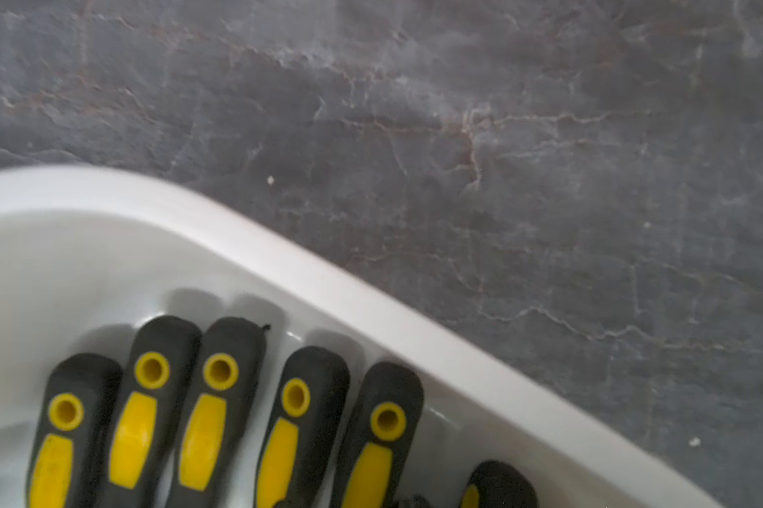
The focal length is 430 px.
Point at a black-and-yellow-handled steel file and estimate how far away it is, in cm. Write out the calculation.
Position in the image: (313, 385)
Edge pixels: (258, 463), (321, 480)
Size in the image = sqrt((321 - 258)**2 + (480 - 463)**2) = 65 px
Actual size ~ 1.6 cm
Distance = focal length * actual size / size in the image = 430 * 1.6 / 65 = 10.6 cm
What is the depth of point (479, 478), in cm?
10.8
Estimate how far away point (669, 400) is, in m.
0.121
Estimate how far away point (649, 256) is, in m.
0.123
